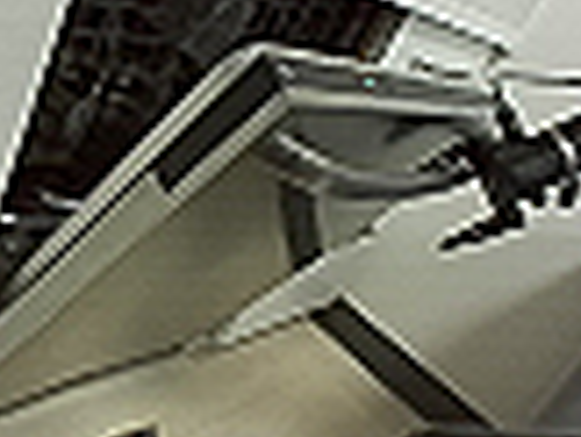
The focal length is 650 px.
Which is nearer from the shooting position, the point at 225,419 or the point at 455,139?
the point at 455,139

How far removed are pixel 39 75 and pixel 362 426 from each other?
121.7cm

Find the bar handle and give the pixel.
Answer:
(362, 175)

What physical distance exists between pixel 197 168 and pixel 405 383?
1.268 meters

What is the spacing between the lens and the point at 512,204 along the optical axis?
0.756m

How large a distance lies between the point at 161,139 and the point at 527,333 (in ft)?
3.934

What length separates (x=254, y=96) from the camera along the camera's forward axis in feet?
1.544

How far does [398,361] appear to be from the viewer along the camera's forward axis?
5.431 ft

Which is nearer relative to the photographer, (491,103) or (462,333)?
(491,103)

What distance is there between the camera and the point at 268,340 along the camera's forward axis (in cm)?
161.3

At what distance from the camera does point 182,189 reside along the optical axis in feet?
1.750

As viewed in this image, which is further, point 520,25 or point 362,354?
point 362,354

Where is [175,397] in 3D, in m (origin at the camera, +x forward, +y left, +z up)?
(1.304, 0.229, -0.355)

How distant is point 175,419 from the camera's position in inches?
49.42

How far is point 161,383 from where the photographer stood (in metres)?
1.315

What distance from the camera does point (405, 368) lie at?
1.646 m

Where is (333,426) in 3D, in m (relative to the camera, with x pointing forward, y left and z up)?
(1.453, -0.090, -0.449)

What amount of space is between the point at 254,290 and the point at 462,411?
769mm
